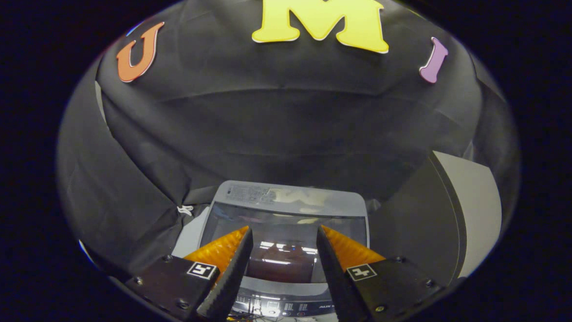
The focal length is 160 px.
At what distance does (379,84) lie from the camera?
0.280 m

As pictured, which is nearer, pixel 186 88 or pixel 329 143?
pixel 186 88

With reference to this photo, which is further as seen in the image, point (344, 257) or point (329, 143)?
point (329, 143)

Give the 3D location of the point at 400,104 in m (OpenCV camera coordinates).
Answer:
(0.306, -0.179, 0.311)

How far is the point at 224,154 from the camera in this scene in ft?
1.499

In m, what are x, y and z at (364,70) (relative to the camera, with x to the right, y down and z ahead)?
(0.174, -0.237, 0.262)

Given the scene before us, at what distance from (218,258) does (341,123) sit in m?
0.395

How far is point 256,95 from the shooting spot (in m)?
0.327

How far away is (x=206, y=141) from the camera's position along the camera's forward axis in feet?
1.376

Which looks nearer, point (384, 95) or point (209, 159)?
point (384, 95)

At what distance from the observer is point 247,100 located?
13.12 inches

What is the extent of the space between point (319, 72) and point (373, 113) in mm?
183

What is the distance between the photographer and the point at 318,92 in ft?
1.041

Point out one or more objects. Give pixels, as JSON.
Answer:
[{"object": "grey top-loading washing machine", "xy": [285, 204]}, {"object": "pale grey panel", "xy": [470, 209]}, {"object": "grey control panel", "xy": [285, 302]}]

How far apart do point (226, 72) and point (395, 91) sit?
408mm

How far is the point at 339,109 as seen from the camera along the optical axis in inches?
13.61

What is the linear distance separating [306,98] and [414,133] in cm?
36.8

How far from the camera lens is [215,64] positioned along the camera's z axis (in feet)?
0.842
